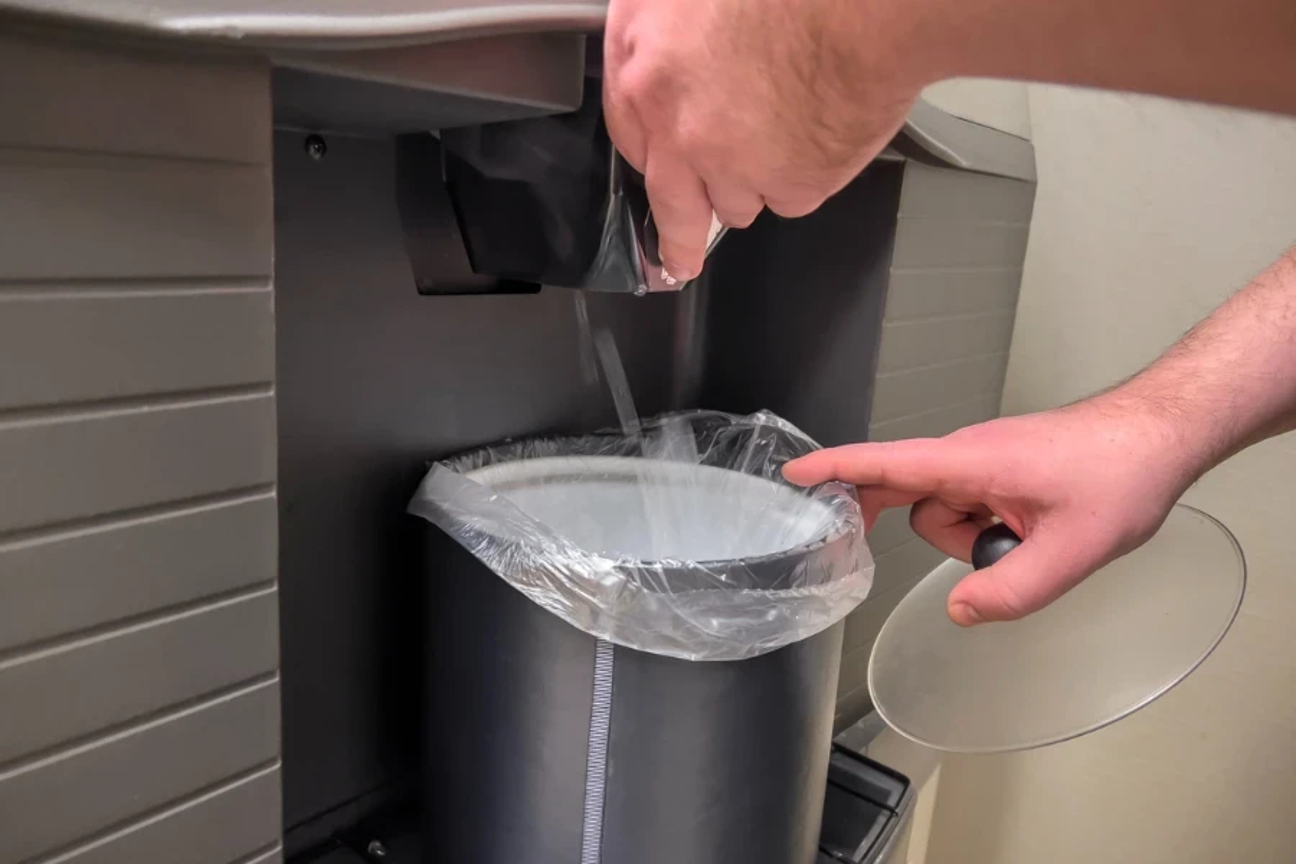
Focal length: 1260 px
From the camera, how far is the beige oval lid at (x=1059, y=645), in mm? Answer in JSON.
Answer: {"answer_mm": 550}
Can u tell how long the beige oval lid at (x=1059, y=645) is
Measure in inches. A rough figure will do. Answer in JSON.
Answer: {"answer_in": 7}
